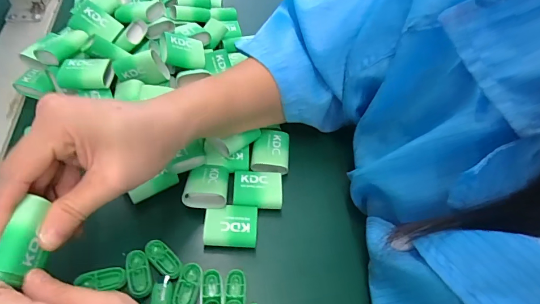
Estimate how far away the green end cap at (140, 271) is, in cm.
25.8
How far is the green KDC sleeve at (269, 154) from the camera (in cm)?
33.1
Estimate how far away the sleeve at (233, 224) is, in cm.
28.2
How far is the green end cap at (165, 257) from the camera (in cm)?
26.3
